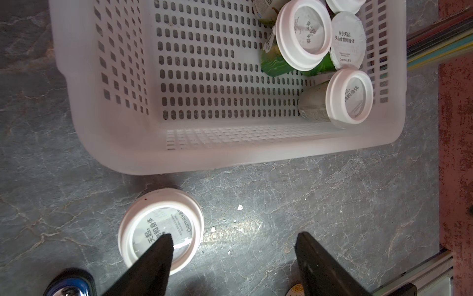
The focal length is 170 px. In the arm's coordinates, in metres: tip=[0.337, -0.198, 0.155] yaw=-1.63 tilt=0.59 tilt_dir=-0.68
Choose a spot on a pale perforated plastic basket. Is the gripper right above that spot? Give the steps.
Pale perforated plastic basket: pixel (178, 105)
Where the gripper would land: (197, 187)
Error right in the image ~ -0.024 m
Error up in the image ~ 0.102 m
Image right, in the arm's axes = (cos(yaw), sin(yaw)) = (cos(-1.63), sin(-1.63)) = (-0.059, -0.998)
Image up, in the arm's axes = (-sin(yaw), cos(yaw)) = (0.998, -0.059)
Move = error right * image right + error up * image up = -0.024 * (-0.059, -0.998) + 0.102 * (0.998, -0.059) = (0.103, 0.018) m
Target = tip + move = (0.337, -0.198) + (0.103, 0.018) = (0.440, -0.180) m
Length of the move = sqrt(0.103**2 + 0.018**2) = 0.105 m
Lined up (within 0.02 m)? 0.105 >= 0.02, so no
